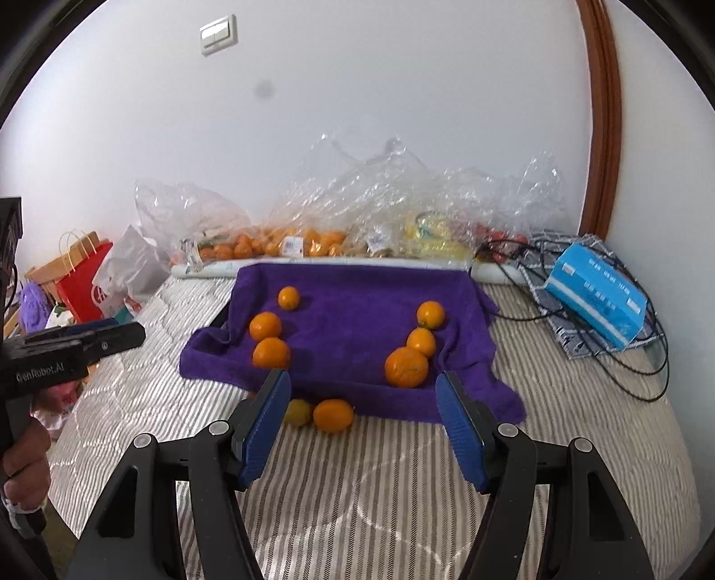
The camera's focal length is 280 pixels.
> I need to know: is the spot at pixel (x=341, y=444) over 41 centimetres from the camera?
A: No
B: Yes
A
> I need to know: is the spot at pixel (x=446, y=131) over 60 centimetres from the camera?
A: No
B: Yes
A
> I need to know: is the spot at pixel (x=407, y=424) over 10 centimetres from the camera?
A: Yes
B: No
A
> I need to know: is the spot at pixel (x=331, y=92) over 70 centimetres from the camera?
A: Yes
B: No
B
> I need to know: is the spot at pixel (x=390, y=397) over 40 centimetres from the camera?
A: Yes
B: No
B
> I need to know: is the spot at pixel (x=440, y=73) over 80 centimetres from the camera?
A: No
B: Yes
A
